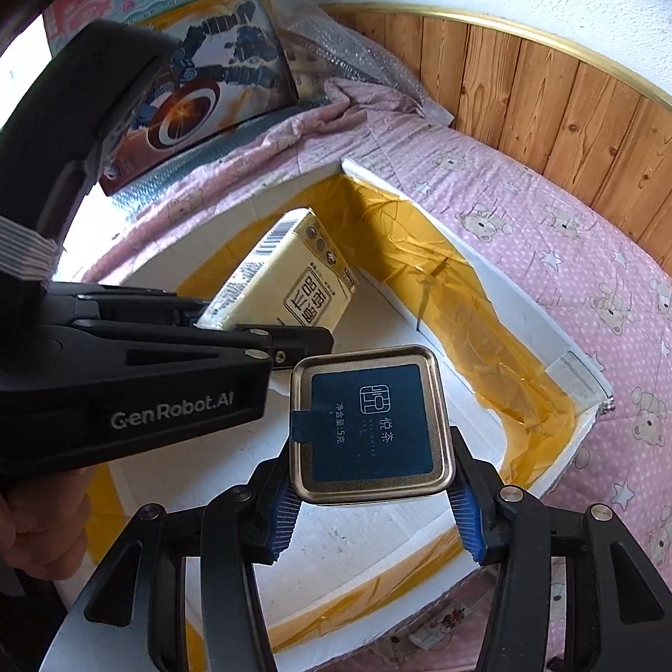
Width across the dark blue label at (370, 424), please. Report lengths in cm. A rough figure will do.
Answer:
Around 3 centimetres.
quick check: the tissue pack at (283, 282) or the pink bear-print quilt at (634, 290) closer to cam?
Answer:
The tissue pack.
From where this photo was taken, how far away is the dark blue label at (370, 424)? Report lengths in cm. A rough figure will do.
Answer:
Around 9 centimetres.
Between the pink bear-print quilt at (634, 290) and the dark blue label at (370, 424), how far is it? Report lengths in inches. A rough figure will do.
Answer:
Around 16 inches.
